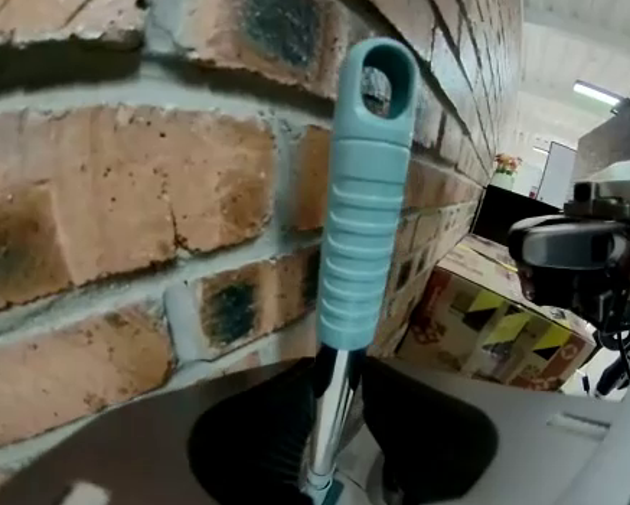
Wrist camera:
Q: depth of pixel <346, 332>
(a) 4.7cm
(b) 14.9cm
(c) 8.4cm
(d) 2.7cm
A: (c) 8.4cm
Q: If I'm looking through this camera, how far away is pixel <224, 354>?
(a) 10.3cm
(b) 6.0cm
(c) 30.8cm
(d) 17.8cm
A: (a) 10.3cm
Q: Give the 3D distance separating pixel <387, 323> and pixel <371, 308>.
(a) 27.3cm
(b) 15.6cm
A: (a) 27.3cm
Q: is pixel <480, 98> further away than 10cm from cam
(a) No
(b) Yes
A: (b) Yes
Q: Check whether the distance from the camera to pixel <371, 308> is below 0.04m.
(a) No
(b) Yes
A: (a) No
